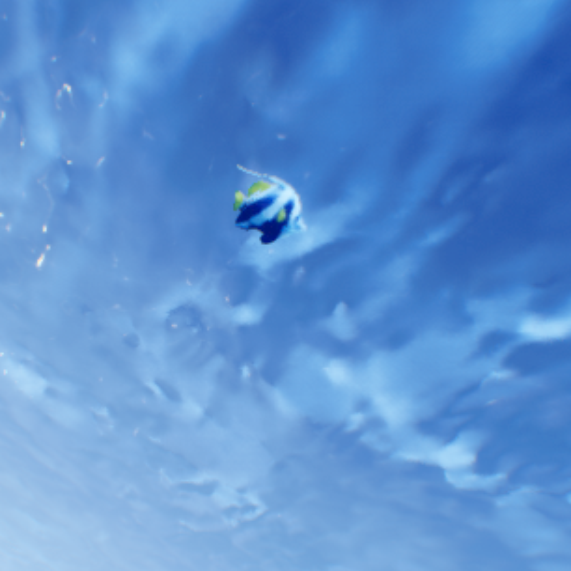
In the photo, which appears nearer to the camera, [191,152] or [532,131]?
[532,131]

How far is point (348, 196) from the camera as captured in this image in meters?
9.85

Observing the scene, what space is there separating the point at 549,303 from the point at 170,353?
8300 mm

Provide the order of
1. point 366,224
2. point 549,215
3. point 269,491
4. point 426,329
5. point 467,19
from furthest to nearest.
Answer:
point 269,491 → point 426,329 → point 366,224 → point 549,215 → point 467,19

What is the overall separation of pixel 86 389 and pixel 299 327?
322 inches

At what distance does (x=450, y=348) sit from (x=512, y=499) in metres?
4.30

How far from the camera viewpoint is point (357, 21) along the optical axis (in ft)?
26.8

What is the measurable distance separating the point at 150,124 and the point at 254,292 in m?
3.78

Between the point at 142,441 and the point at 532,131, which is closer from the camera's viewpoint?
the point at 532,131

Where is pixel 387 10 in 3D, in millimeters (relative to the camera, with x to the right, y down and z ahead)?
(1214, -3447, 7971)

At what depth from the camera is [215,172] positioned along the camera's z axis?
412 inches

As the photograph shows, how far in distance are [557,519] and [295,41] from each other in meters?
10.8

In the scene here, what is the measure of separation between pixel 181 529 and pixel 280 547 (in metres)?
4.17

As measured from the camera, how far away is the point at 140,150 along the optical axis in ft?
35.2

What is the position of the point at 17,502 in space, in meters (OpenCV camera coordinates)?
(-12.73, 10.34, 26.36)

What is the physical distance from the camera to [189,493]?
18712 mm

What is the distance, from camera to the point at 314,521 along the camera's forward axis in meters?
16.8

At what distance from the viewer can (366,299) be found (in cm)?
1104

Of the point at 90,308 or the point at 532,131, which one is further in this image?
the point at 90,308

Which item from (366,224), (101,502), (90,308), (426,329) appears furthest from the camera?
(101,502)

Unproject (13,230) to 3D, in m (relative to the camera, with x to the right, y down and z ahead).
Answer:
(-6.49, -1.29, 13.53)

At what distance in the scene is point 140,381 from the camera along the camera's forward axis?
15590 millimetres

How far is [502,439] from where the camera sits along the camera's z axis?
39.4 ft
